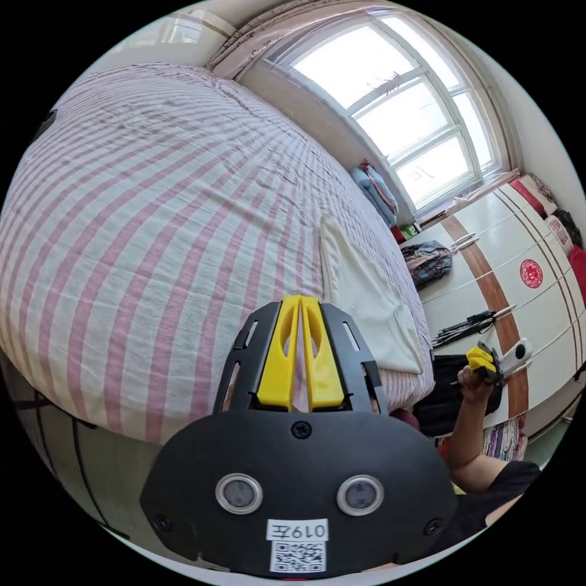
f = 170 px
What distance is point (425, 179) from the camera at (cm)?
230.1 cm
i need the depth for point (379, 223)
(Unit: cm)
154.8 cm
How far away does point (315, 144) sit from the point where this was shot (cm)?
143.2 cm
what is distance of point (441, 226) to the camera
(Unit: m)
2.365 m
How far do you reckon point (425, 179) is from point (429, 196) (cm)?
38.0 cm
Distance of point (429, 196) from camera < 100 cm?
nope
